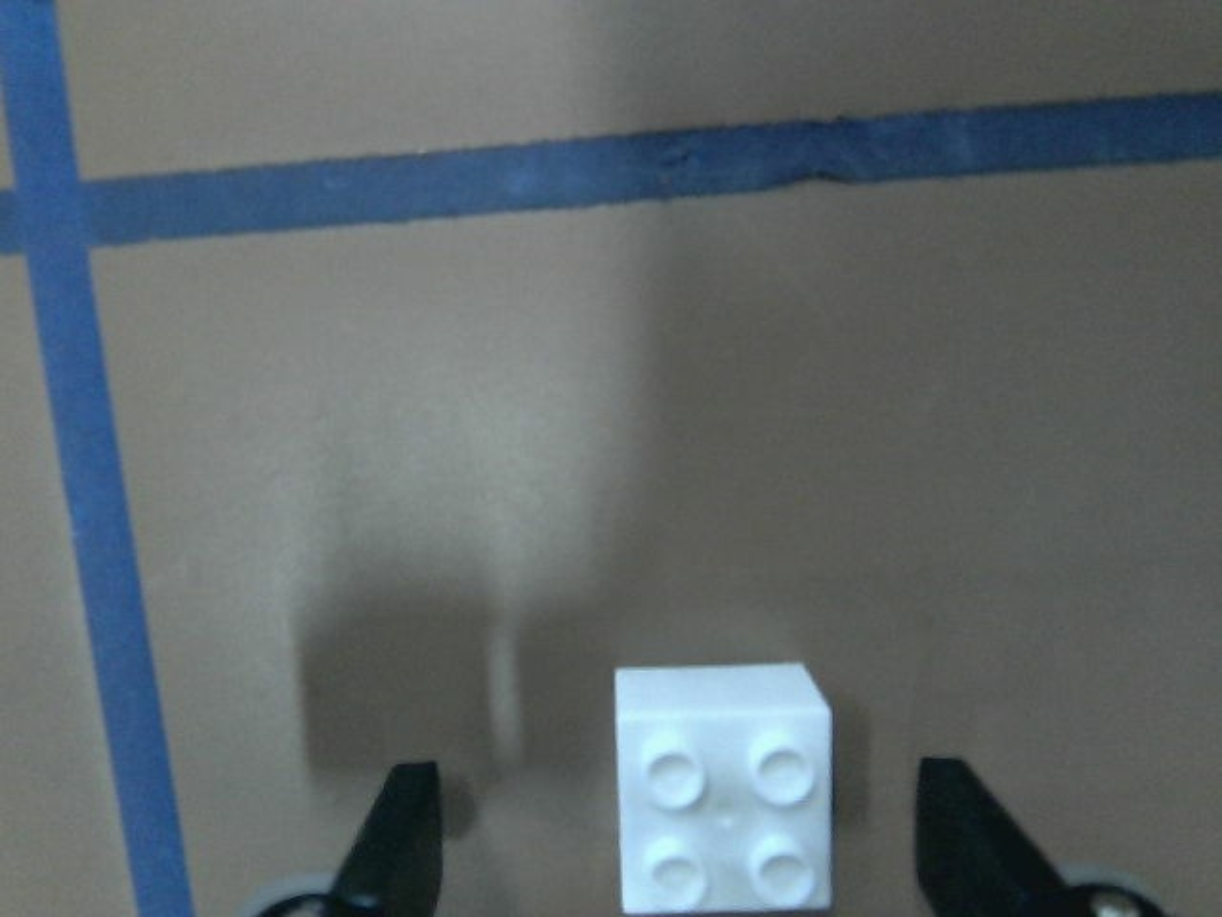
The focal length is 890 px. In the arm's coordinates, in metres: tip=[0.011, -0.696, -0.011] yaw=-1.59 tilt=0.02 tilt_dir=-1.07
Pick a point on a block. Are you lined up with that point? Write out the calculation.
Block: pixel (722, 746)
Spot straight below the gripper: (684, 779)
Error right in the image ≈ 0.004 m
Error up in the image ≈ 0.015 m
Image right, in the arm's axes = (cos(yaw), sin(yaw)) = (cos(-1.59), sin(-1.59)) = (-0.019, -1.000)
Image up, in the arm's axes = (-sin(yaw), cos(yaw)) = (1.000, -0.019)
Move = error right × image right + error up × image up = 0.004 × (-0.019, -1.000) + 0.015 × (1.000, -0.019) = (0.015, -0.004) m
Target = tip + move = (0.011, -0.696) + (0.015, -0.004) = (0.026, -0.700) m
Length of the move = √(0.015² + (-0.004)²) = 0.016 m
Lined up (within 0.02 m)? 0.016 < 0.02, so yes
